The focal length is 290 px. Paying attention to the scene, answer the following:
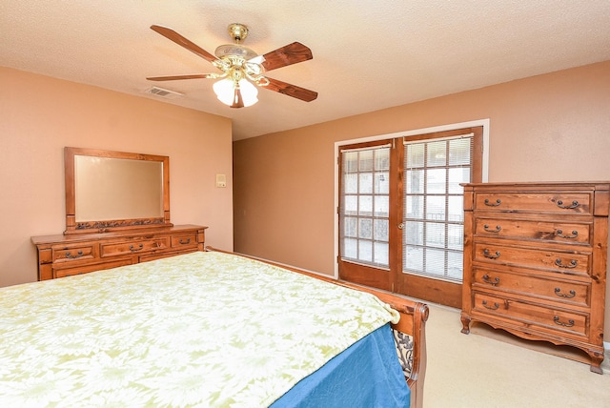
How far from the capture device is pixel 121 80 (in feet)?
9.68

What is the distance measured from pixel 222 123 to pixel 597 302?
4460 millimetres

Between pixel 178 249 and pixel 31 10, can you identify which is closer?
pixel 31 10

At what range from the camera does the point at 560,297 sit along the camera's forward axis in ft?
7.43

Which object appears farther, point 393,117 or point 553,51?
point 393,117

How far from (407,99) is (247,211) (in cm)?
368

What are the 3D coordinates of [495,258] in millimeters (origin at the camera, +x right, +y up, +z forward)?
(1709, -492, 2564)

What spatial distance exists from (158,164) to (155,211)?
590 mm

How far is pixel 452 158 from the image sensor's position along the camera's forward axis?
3.29 meters

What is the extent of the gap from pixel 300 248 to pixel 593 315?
11.6 feet

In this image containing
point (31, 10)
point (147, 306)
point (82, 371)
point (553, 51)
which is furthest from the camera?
point (553, 51)

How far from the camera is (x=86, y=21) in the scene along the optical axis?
76.8 inches

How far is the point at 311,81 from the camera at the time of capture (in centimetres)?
294

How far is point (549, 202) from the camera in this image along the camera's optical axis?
230cm

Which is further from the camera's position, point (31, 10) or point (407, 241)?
point (407, 241)

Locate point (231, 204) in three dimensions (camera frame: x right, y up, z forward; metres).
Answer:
(-1.13, -0.01, 4.37)

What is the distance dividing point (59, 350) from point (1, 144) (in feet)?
9.27

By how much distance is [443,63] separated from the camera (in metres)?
2.52

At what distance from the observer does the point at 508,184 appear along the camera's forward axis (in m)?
2.45

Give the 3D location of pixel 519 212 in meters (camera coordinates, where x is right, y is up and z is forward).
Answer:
(1.83, -0.07, 2.43)

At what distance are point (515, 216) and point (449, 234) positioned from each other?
2.95 ft

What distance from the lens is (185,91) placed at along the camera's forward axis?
3234 millimetres

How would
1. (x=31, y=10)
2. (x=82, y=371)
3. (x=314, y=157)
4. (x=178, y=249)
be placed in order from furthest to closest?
1. (x=314, y=157)
2. (x=178, y=249)
3. (x=31, y=10)
4. (x=82, y=371)
